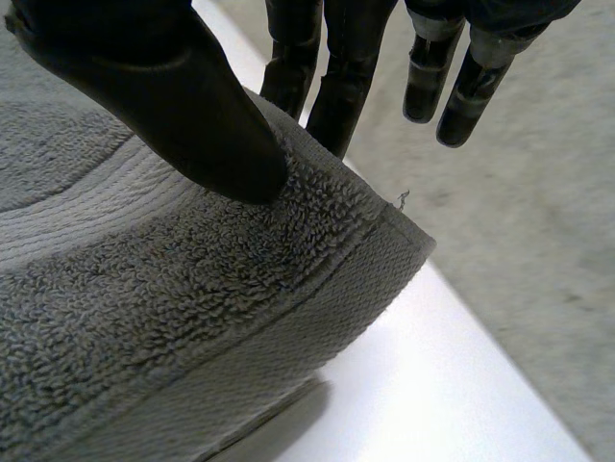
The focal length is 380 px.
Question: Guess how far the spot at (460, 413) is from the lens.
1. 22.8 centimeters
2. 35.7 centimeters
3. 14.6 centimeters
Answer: 2

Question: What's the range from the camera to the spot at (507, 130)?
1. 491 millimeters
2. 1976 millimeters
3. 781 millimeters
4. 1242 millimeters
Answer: 1

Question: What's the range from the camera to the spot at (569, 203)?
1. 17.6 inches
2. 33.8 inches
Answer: 1

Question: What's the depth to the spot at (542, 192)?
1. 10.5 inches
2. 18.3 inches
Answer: 2

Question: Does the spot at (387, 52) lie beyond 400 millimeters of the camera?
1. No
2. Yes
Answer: 2

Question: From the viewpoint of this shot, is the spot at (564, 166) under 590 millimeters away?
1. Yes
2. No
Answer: 1

